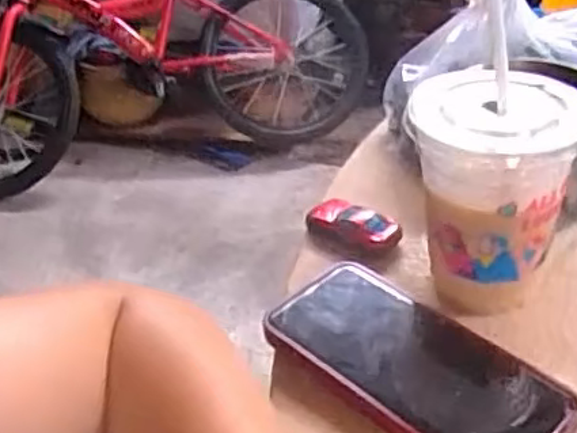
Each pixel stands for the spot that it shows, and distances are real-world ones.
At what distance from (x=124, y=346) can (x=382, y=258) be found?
0.191 metres

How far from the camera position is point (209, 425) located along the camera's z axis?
0.312 m

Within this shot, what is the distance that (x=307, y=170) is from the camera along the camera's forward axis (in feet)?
6.573

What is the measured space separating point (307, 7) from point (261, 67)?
0.788 ft

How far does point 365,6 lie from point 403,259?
199.1 centimetres

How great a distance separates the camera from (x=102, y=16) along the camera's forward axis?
1949mm

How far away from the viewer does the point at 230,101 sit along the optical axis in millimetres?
2047

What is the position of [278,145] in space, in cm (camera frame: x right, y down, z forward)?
(-2.5, -19.0, 206.6)

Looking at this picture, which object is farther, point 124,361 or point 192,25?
point 192,25

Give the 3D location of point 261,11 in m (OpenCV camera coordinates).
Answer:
(-0.074, -0.562, 2.091)

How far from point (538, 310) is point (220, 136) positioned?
65.40 inches

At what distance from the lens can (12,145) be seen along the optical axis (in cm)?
199.0

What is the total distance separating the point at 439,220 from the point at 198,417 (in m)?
0.181

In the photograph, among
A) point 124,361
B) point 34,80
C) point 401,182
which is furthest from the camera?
point 34,80

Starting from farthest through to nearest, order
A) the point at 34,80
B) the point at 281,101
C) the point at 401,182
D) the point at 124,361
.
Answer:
1. the point at 281,101
2. the point at 34,80
3. the point at 401,182
4. the point at 124,361

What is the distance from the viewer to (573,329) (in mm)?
437

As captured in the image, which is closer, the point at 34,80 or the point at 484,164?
the point at 484,164

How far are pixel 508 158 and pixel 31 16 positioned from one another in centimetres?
176.4

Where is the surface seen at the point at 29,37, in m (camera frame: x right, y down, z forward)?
(-0.653, -0.451, 1.926)

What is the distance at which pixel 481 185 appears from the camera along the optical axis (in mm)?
391

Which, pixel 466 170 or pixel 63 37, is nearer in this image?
pixel 466 170

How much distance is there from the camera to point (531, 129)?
15.29 inches

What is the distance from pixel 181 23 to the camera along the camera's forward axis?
202.1cm
